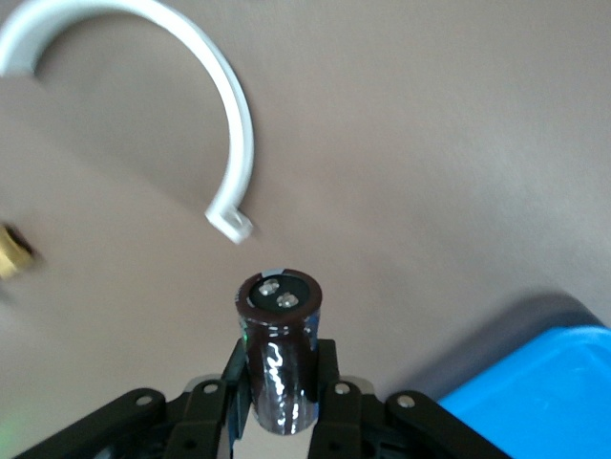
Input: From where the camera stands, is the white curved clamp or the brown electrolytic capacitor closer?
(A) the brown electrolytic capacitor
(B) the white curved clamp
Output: (A) the brown electrolytic capacitor
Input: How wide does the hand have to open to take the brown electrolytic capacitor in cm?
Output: 2.4 cm
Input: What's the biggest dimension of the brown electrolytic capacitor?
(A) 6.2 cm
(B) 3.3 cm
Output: (A) 6.2 cm
